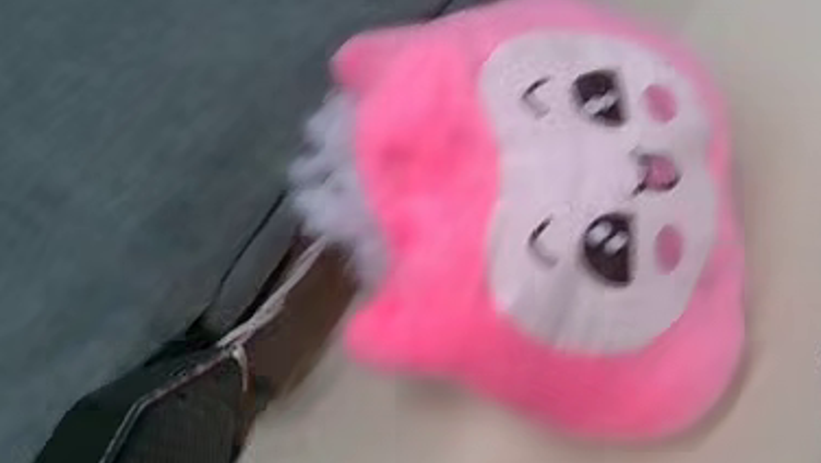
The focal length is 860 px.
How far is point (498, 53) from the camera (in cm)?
16.2
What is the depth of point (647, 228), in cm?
15.6
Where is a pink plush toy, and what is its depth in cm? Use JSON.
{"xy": [516, 162], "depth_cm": 15.2}
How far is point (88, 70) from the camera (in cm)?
18.9
